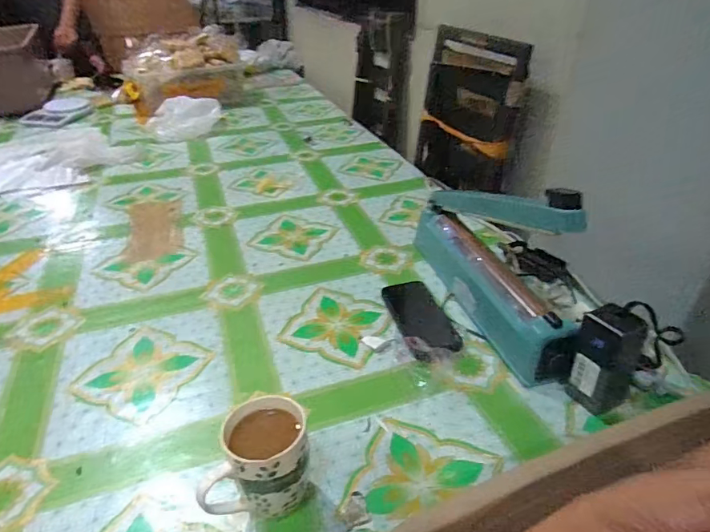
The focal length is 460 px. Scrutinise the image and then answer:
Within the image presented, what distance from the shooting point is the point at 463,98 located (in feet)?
3.520

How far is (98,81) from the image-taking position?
80.76 inches

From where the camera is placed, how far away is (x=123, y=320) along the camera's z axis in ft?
2.457

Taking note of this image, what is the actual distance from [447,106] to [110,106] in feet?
4.357

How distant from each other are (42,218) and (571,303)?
43.54 inches

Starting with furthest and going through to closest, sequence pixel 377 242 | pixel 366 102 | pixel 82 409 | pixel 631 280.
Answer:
pixel 366 102 → pixel 377 242 → pixel 631 280 → pixel 82 409

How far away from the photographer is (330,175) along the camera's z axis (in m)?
1.240

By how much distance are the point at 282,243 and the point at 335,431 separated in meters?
0.466

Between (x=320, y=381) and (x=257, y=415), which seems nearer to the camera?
(x=257, y=415)

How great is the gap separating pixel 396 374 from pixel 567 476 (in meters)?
0.260

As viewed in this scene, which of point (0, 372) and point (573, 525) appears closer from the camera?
point (573, 525)

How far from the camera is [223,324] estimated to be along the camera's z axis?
73.4cm

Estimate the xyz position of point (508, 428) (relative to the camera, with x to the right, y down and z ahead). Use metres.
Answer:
(0.183, 0.194, 0.548)

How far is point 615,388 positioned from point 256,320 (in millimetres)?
510

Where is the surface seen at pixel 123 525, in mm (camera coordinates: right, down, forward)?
(-235, 263, 466)

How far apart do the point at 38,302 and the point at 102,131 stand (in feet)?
3.037

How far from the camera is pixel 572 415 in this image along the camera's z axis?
1.858 ft

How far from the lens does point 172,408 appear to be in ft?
1.982

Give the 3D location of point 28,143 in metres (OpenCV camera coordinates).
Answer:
(-0.996, -0.373, 1.400)

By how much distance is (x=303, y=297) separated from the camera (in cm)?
78.2

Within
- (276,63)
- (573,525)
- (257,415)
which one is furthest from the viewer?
(276,63)

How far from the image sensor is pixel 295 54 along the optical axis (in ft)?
7.574

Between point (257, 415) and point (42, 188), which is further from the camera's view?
point (42, 188)
